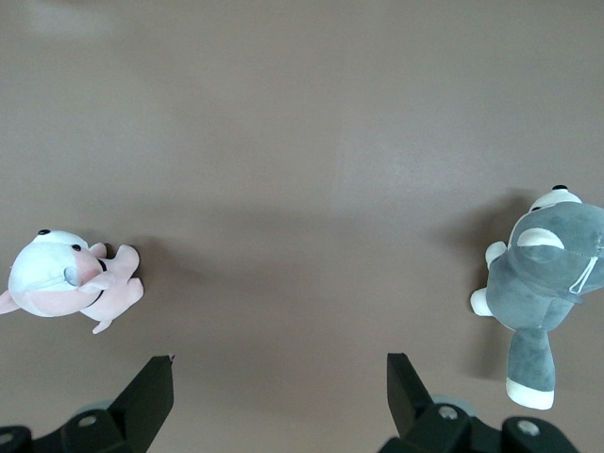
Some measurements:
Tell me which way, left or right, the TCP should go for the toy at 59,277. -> Pretty sure it's left.
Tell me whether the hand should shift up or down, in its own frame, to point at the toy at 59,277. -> Move down.
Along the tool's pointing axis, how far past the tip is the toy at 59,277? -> It's 28.4 centimetres.
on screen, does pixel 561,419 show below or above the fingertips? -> Pixel 561,419 appears below the fingertips in the picture.
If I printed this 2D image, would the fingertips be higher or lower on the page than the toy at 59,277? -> In the 2D image, the fingertips appear lower than the toy at 59,277.
